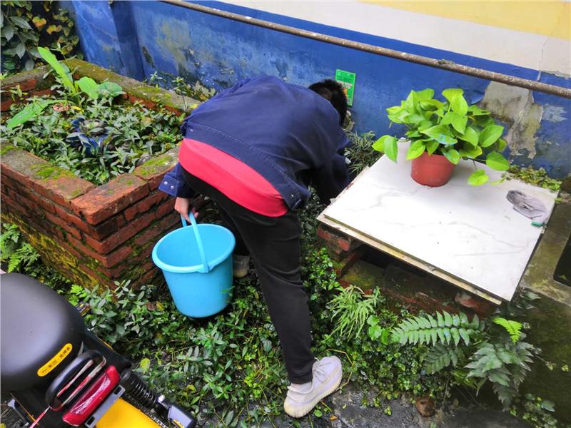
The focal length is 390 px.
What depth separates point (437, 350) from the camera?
1.99 meters

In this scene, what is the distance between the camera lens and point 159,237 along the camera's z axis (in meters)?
2.68

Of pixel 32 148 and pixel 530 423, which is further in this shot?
pixel 32 148

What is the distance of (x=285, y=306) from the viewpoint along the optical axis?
6.49 feet

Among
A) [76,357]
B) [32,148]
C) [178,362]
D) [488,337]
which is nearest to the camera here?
[76,357]

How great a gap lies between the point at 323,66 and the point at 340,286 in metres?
1.75

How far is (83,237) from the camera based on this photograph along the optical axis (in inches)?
93.6

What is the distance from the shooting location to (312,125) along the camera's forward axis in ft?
5.77

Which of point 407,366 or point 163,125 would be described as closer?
point 407,366

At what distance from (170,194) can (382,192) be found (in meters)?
1.27

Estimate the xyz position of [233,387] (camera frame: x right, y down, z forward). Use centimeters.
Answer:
(-30, 98, 222)

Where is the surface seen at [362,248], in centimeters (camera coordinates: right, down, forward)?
(50, 22, 252)

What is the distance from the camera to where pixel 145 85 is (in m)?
3.51

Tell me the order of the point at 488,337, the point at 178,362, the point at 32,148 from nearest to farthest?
the point at 488,337
the point at 178,362
the point at 32,148

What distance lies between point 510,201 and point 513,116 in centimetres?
58

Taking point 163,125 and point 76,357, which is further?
point 163,125

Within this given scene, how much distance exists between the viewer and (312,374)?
6.87 feet

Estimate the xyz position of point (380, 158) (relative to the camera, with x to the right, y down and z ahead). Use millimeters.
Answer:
(621, -363, 2586)

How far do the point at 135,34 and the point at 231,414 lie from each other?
4.11 meters

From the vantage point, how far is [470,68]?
2070 millimetres

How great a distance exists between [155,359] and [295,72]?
95.0 inches

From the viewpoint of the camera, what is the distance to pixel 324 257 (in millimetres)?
2377

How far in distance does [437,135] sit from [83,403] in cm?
196
